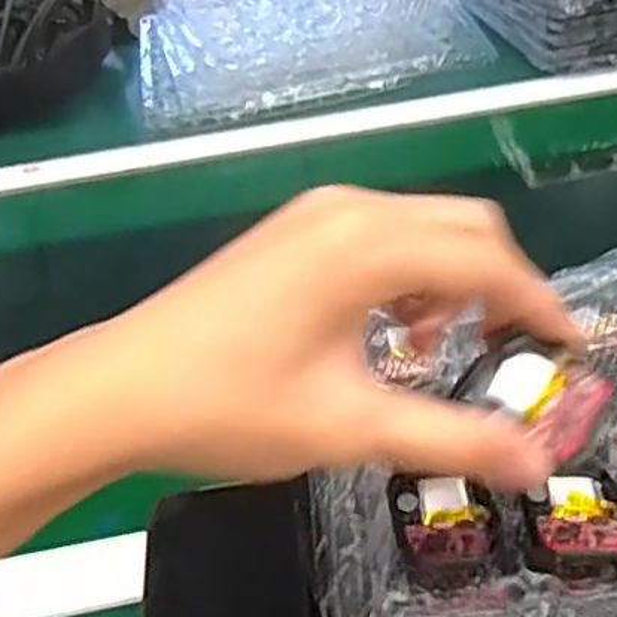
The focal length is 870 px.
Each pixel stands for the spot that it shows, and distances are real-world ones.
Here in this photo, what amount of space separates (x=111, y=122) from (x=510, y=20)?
0.476 metres

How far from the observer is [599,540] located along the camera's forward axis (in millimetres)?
310

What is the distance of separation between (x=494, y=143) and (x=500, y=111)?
3.9cm

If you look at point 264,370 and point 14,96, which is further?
point 14,96

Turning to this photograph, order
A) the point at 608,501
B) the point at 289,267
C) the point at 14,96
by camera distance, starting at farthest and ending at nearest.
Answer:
the point at 14,96 → the point at 608,501 → the point at 289,267

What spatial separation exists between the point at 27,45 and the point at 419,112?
0.392 meters

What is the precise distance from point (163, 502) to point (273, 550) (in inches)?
2.84

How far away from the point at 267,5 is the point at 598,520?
75.1 cm

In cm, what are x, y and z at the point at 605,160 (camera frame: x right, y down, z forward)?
(32.9, -16.4, 93.5)

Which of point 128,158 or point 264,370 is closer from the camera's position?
point 264,370

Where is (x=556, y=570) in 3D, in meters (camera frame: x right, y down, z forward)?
(0.086, 0.090, 0.305)

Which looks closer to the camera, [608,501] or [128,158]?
[608,501]

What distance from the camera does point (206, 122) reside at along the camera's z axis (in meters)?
0.840

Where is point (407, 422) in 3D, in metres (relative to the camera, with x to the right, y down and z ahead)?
(0.030, 0.033, 0.259)

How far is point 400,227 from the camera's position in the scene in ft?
0.825

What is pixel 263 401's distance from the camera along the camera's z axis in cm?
24.6

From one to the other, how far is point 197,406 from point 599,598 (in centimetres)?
16.0

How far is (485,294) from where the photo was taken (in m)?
0.264

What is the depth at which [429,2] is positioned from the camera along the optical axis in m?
0.876

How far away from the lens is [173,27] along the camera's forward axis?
3.066ft

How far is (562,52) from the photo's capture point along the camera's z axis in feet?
2.698

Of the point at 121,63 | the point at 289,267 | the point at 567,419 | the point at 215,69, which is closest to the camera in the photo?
the point at 289,267

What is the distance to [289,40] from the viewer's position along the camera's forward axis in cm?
83.4
